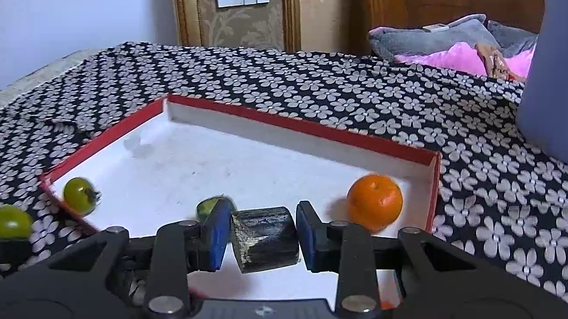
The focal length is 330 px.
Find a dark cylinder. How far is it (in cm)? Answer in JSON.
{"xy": [264, 240], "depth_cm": 12.3}
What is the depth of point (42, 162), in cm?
34.6
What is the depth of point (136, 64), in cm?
64.2
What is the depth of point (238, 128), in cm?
35.6
